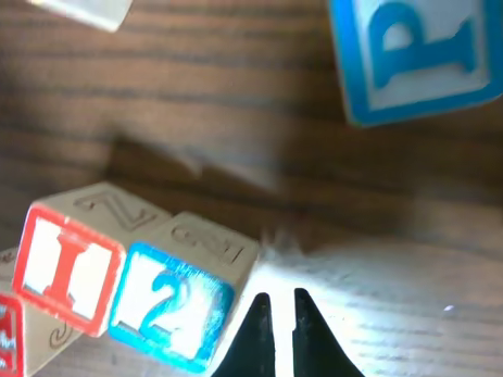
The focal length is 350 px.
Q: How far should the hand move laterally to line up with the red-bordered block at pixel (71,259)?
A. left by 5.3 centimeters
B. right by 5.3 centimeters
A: A
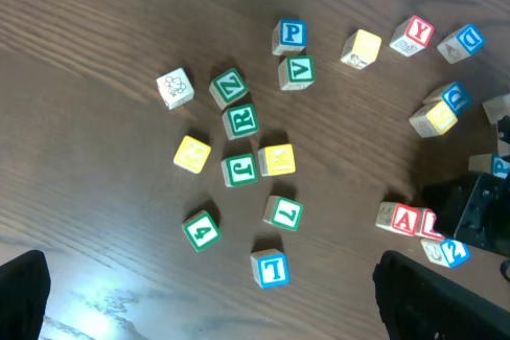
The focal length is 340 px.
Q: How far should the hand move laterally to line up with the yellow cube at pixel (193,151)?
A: left by 1.6 centimeters
